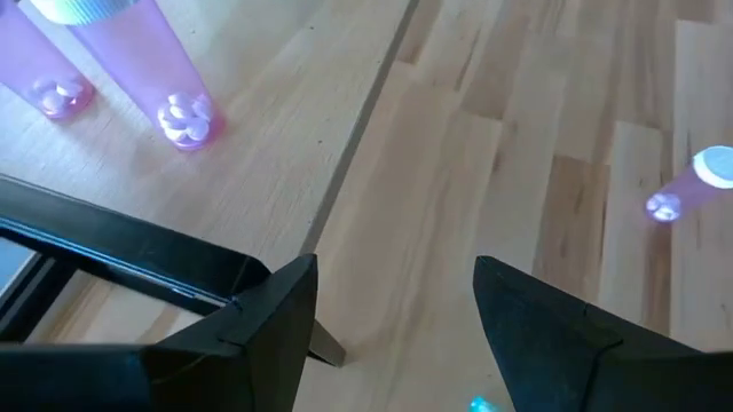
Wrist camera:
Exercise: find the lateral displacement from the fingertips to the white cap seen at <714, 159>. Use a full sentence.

I need to move sideways to line up with the white cap seen at <714, 159>, and the move is 19.6 centimeters to the right.

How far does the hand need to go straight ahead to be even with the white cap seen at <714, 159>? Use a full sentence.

Only counting the approach direction, the white cap seen at <714, 159> is forward of the fingertip plane by 12.1 centimeters.

